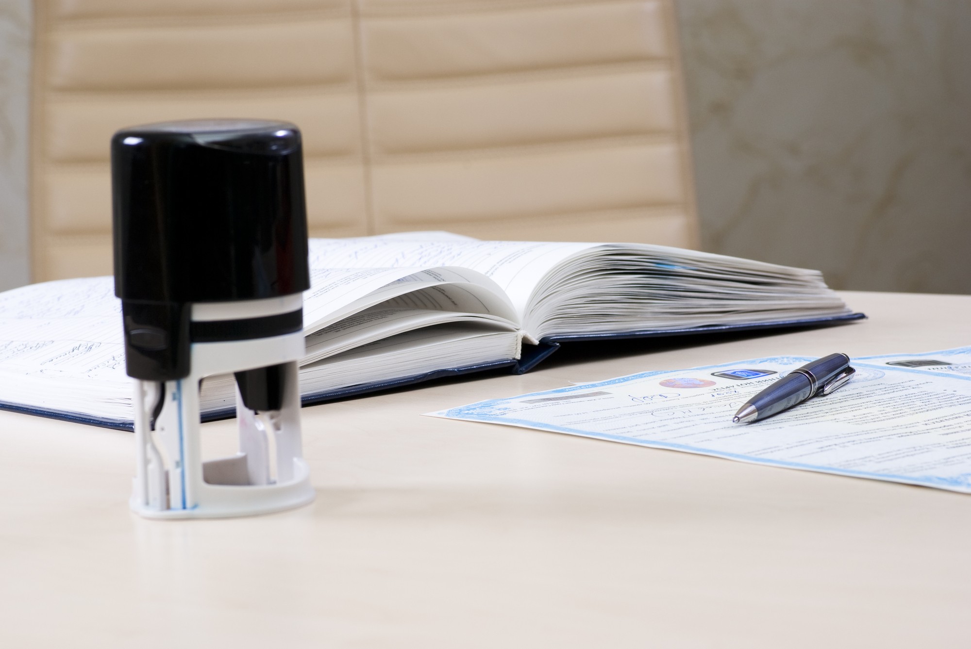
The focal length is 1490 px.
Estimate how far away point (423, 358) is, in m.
0.59
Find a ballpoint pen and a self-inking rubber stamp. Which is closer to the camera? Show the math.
Ballpoint pen: at (797, 388), depth ≈ 52.1 cm
Self-inking rubber stamp: at (210, 309), depth ≈ 41.9 cm
Comparison: 41.9 < 52.1
Closer: self-inking rubber stamp
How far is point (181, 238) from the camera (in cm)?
41.2
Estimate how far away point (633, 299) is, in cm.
66.6
